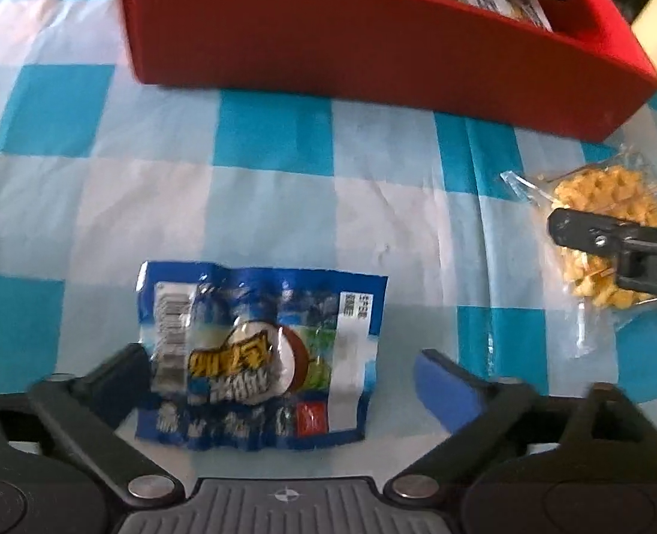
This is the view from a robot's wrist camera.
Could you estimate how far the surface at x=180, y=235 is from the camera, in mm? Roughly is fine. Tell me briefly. The depth is 175 millimetres.
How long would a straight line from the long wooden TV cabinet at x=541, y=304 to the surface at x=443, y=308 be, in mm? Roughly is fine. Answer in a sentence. There isn't a long wooden TV cabinet in this view.
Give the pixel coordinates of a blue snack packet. x=259, y=355
